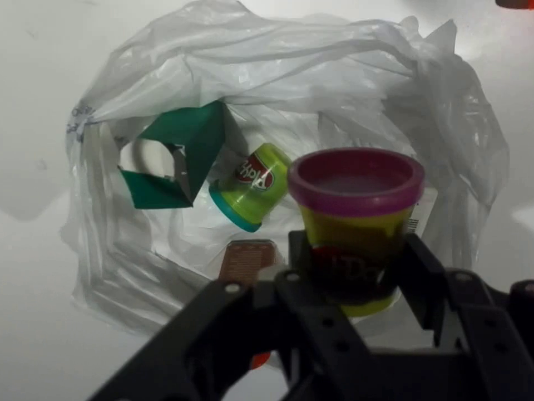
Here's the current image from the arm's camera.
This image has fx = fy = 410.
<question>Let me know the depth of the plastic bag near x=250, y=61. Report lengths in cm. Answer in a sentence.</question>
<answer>The range from the camera to the plastic bag near x=250, y=61 is 25.4 cm.</answer>
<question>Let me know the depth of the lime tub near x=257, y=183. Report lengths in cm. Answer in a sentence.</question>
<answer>The range from the camera to the lime tub near x=257, y=183 is 29.6 cm.</answer>
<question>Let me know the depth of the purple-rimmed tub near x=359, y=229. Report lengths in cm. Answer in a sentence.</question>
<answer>The range from the camera to the purple-rimmed tub near x=359, y=229 is 13.3 cm.</answer>
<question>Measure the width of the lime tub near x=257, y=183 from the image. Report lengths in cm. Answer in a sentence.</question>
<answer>A gripper closing on the lime tub near x=257, y=183 needs an opening of about 4.0 cm.</answer>
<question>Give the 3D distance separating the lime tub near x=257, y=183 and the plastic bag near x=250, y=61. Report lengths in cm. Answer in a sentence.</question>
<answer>The vector from the lime tub near x=257, y=183 to the plastic bag near x=250, y=61 has a length of 8.5 cm.</answer>
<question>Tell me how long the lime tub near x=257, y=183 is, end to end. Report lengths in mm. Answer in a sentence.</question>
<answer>The estimated length of the lime tub near x=257, y=183 is 64 mm.</answer>
